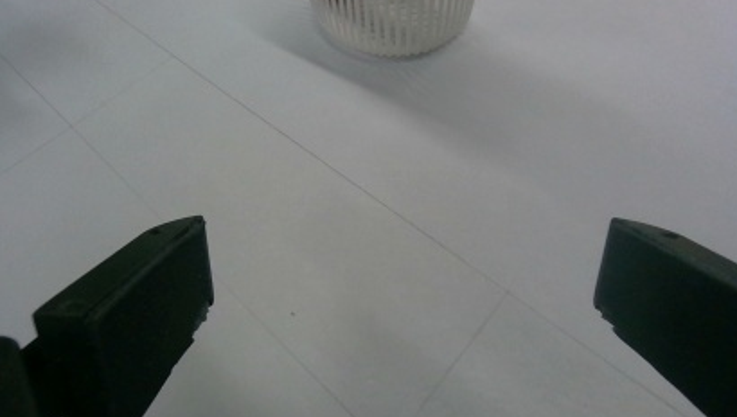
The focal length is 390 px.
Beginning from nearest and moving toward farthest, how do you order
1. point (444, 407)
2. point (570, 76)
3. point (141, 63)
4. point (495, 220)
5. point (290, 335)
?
point (444, 407) → point (290, 335) → point (495, 220) → point (570, 76) → point (141, 63)

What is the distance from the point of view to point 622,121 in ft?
0.790

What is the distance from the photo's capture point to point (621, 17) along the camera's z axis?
0.947 feet

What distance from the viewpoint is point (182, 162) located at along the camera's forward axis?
10.10 inches

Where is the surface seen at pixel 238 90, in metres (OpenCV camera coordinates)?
(-0.096, -0.087, 0.286)

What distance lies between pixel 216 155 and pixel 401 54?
14.6cm

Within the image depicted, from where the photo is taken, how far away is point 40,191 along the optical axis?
0.256m

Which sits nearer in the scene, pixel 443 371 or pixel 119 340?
pixel 119 340

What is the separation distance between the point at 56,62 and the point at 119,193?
0.169 metres

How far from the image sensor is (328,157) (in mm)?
247

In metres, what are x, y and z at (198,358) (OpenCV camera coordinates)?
(-0.084, 0.075, 0.192)

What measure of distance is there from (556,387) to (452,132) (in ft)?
0.498

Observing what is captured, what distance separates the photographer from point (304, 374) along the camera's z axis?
0.185m

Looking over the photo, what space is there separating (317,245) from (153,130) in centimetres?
15.5

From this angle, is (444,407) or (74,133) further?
(74,133)

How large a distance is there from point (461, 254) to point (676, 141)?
5.88 inches

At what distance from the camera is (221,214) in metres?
0.234

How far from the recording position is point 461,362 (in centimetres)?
18.1

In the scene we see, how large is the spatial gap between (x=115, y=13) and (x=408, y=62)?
27.6 centimetres

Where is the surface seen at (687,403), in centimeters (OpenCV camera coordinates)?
(13.6, 8.3, 16.6)

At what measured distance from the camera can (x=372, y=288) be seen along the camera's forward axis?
0.665 ft

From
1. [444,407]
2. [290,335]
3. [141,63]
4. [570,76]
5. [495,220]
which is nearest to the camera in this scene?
[444,407]

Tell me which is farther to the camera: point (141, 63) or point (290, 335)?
point (141, 63)
